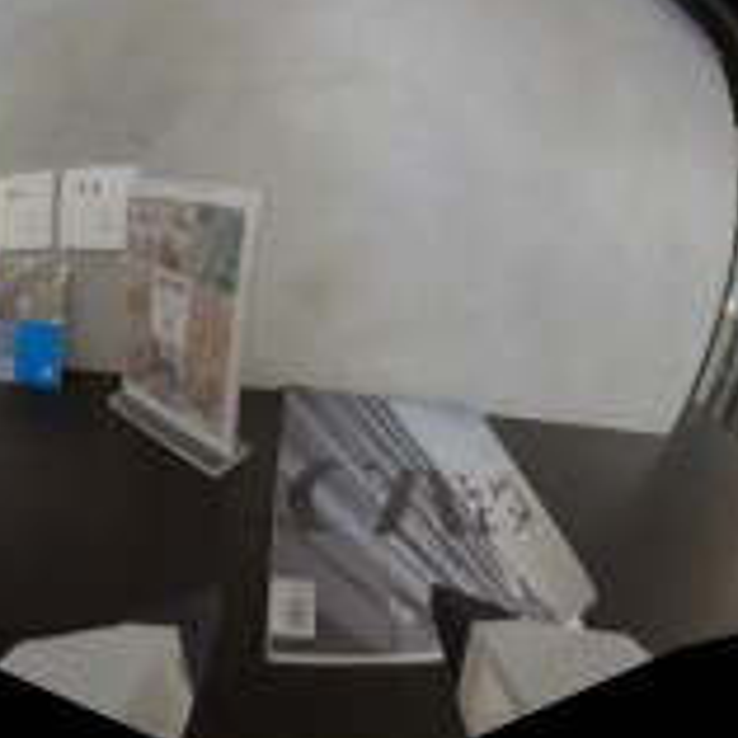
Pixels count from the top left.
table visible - Yep
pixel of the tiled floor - Tiled floor not visible
